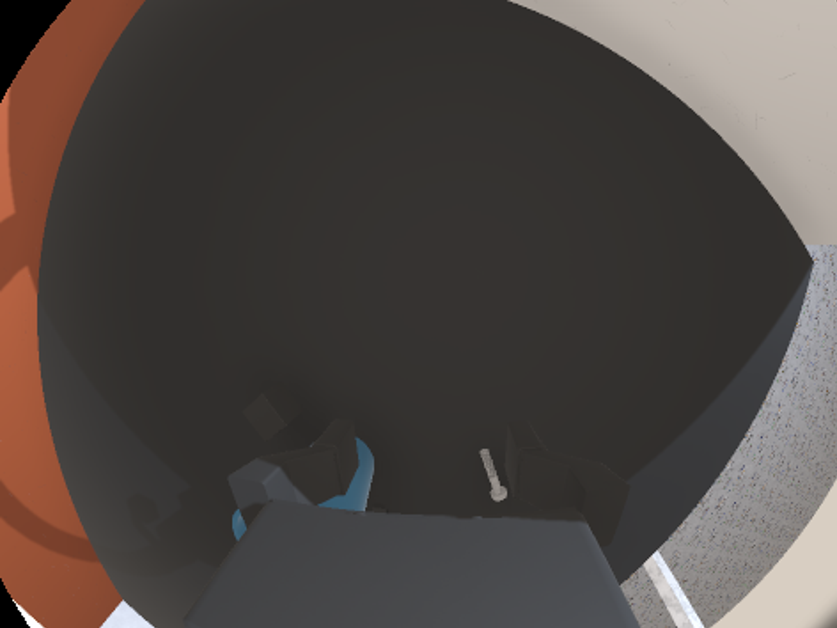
**To center the bolt on the gripper's axis, what sideways and vertical motion is required?
Options: 42 mm to the left, 64 mm down | 42 mm to the left, 64 mm up | 42 mm to the right, 64 mm up | 42 mm to the right, 64 mm down**
42 mm to the right, 64 mm down

**To center pixel (563, 190) on the gripper's axis, what sideways and vertical motion is required?
Options: 79 mm to the left, 135 mm down | 79 mm to the right, 135 mm down | 79 mm to the right, 135 mm up | 79 mm to the left, 135 mm up**
79 mm to the right, 135 mm up

**To center pixel (304, 275) on the gripper's axis, what sideways and vertical motion is required?
Options: 84 mm to the left, 84 mm up | 84 mm to the right, 84 mm up | 84 mm to the left, 84 mm down | 84 mm to the right, 84 mm down**
84 mm to the left, 84 mm up

**To center pixel (646, 157) on the gripper's axis, what sideways and vertical motion is required?
Options: 143 mm to the left, 170 mm up | 143 mm to the left, 170 mm down | 143 mm to the right, 170 mm up | 143 mm to the right, 170 mm down**
143 mm to the right, 170 mm up

